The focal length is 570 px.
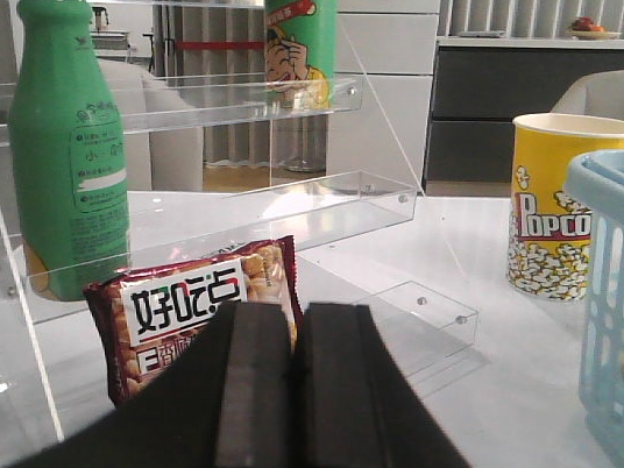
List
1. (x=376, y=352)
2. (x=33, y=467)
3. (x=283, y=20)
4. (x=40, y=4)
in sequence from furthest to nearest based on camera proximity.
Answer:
(x=283, y=20)
(x=40, y=4)
(x=376, y=352)
(x=33, y=467)

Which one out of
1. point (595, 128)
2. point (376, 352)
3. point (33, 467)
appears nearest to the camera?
point (33, 467)

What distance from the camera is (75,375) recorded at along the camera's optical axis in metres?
0.459

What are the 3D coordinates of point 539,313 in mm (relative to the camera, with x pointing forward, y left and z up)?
(579, -225, -79)

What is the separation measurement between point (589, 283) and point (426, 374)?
0.484 feet

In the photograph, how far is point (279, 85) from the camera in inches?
19.68

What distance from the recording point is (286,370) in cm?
9.3

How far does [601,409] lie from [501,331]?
5.91 inches

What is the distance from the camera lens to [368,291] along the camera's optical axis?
2.027 feet

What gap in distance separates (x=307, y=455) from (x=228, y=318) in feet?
0.126

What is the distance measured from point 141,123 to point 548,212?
395mm

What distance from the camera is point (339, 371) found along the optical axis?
0.090 metres

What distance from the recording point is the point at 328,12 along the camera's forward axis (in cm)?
50.5

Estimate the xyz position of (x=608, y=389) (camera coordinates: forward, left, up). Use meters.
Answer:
(0.388, -0.194, -0.102)

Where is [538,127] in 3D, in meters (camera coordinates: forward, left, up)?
(0.602, -0.236, 0.111)

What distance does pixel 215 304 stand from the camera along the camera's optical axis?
1.182ft

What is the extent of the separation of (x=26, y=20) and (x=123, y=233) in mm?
138

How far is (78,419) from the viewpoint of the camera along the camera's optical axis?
409 millimetres

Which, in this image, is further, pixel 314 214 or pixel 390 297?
pixel 390 297

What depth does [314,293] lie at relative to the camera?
60.8 centimetres

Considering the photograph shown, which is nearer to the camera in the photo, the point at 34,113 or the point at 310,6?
the point at 34,113

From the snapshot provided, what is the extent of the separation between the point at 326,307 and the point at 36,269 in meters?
0.300

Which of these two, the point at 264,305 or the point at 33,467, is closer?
the point at 33,467
